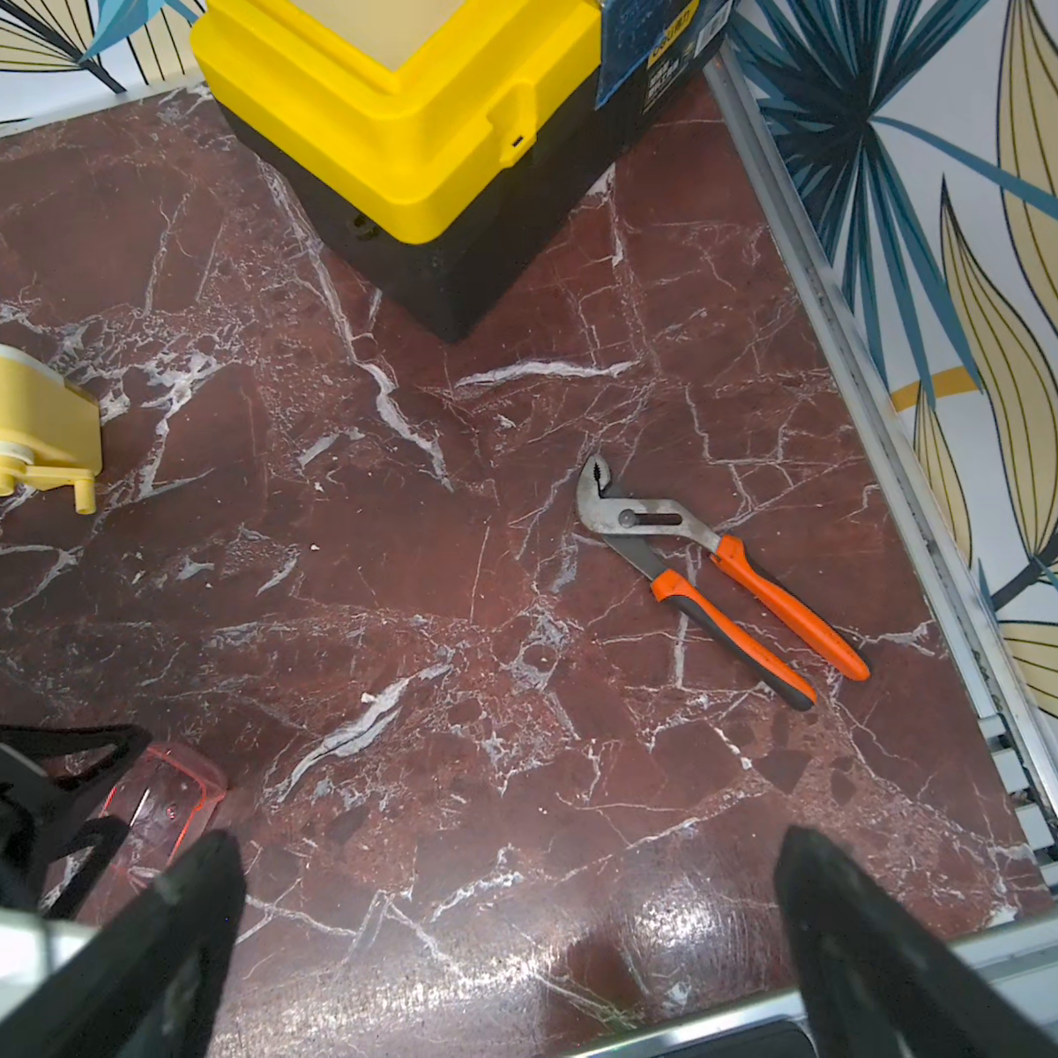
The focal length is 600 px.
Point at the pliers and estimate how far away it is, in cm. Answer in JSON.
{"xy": [623, 519], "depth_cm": 38.1}
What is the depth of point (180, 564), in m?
0.408
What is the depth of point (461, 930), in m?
0.344
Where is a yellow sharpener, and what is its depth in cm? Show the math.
Location: (18, 420)
Opposite edges: (12, 494), (30, 356)
Span in pixels = sqrt((30 - 12)**2 + (494 - 356)**2) = 139 px
True span ~ 8.3 cm
Distance from the camera = focal length * true span / span in pixels = 600 * 8.3 / 139 = 35.8 cm
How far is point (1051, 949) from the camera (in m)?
0.322
